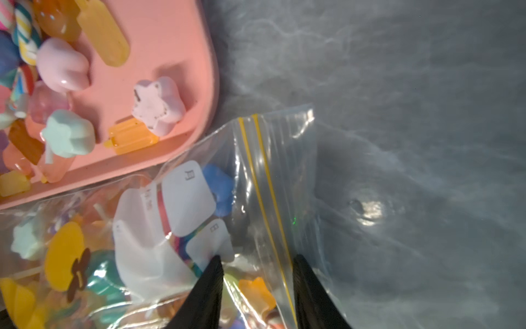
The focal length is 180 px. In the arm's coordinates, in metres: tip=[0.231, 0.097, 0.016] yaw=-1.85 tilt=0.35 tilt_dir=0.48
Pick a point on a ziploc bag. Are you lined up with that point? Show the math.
Ziploc bag: pixel (117, 267)
Where the gripper would land: (258, 265)
Offset right in the image ≈ -0.060 m
Offset up in the image ≈ 0.006 m
Image right, in the arm's axes = (cos(yaw), sin(yaw)) = (cos(-1.85), sin(-1.85)) = (-0.276, -0.961)
Image up, in the arm's axes = (-sin(yaw), cos(yaw)) = (0.961, -0.276)
Move = offset right · image right + offset up · image up = -0.060 · (-0.276, -0.961) + 0.006 · (0.961, -0.276) = (0.022, 0.056) m
Target = tip + move = (0.231, 0.097) + (0.022, 0.056) = (0.253, 0.153) m
Length of the move = √(0.022² + 0.056²) = 0.060 m
Lined up (within 0.02 m)? 0.060 ≥ 0.02, so no
